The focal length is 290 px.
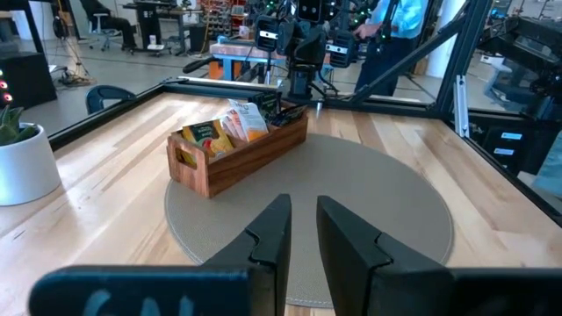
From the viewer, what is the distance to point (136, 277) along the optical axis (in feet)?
0.112

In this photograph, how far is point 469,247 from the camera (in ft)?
1.045

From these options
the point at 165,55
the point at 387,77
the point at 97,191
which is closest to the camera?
the point at 97,191

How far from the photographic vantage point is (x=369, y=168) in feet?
1.532

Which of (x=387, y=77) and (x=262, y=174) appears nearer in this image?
(x=262, y=174)

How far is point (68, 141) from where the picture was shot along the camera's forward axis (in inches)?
18.91

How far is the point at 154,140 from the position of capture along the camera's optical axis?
51.4 cm

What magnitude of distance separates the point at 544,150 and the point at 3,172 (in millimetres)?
1116

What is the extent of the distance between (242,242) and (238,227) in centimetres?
26.9

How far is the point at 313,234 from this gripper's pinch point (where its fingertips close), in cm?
22.5

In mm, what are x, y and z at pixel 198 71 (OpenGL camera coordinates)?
(-1119, 1186, -3762)

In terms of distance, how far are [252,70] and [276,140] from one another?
182.5 cm

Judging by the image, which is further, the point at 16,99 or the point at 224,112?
the point at 16,99

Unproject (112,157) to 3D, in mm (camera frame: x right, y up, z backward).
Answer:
(-274, 5, -454)

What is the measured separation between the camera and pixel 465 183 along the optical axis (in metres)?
0.442

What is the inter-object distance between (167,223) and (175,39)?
14.488 feet

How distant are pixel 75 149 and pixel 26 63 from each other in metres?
3.442

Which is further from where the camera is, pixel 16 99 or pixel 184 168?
pixel 16 99

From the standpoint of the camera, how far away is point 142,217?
0.333 meters

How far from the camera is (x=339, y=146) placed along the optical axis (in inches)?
21.17

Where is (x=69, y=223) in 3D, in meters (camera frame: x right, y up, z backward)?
(-0.241, -0.071, -0.318)

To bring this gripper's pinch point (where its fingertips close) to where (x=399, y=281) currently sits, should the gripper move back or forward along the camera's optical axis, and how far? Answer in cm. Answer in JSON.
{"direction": "back", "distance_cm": 5.9}

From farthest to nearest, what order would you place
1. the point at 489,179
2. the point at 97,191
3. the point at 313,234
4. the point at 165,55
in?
the point at 165,55 → the point at 489,179 → the point at 97,191 → the point at 313,234

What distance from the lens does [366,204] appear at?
38.0 cm

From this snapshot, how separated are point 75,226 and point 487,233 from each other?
481 millimetres

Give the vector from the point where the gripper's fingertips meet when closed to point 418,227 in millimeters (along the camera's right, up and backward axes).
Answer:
(154, -62, -235)

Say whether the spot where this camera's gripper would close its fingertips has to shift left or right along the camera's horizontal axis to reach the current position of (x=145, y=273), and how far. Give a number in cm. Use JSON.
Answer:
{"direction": "left", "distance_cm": 2.7}
